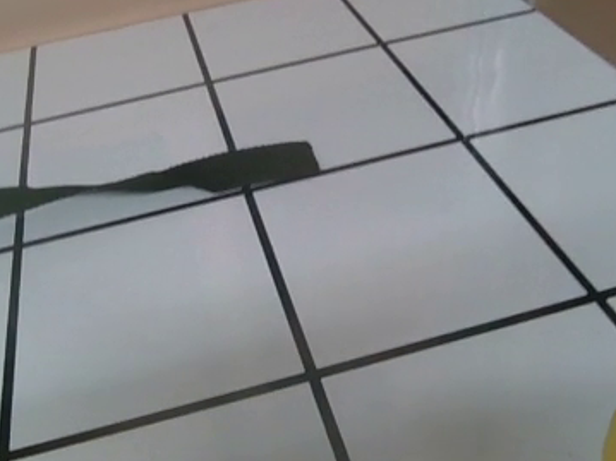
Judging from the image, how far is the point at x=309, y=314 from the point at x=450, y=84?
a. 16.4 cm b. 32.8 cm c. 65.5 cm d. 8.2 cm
a

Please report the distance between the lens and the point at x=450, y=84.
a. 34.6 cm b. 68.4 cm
a

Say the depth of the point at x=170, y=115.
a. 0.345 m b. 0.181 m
a

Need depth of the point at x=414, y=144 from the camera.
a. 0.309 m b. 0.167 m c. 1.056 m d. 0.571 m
a

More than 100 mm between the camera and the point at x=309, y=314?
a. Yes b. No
a

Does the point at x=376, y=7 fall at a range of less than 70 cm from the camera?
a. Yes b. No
a

